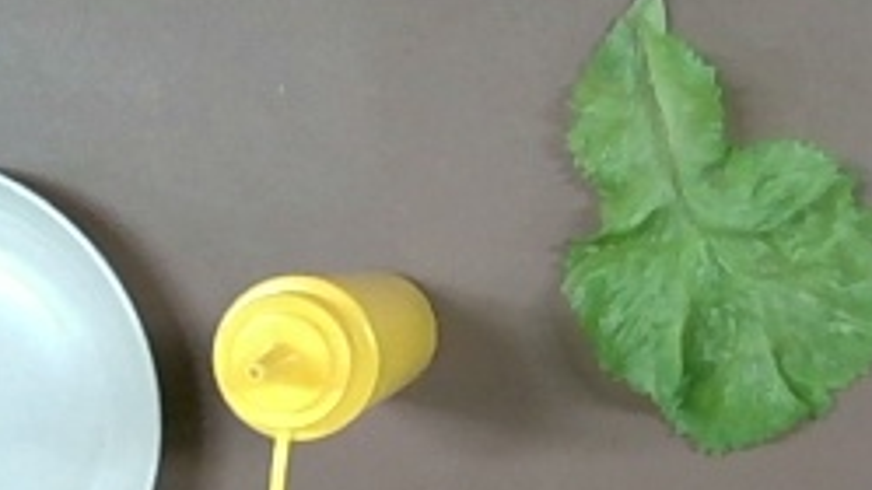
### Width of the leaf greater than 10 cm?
Yes

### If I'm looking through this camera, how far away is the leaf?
The camera sees the leaf at a depth of 50.3 cm.

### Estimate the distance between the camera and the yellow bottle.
The estimated depth of the yellow bottle from the camera is 37.6 cm.

